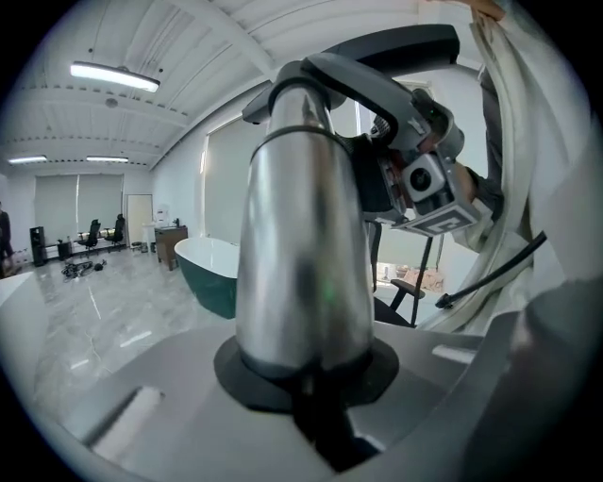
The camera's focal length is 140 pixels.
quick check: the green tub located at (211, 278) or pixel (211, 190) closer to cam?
The green tub located at (211, 278)
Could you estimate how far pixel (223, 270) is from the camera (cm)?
111.8 cm
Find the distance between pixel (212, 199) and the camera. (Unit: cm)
219.8 cm
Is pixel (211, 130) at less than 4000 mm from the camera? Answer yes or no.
Yes
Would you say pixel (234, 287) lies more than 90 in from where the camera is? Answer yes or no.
No
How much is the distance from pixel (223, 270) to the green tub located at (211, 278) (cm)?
12.2 cm
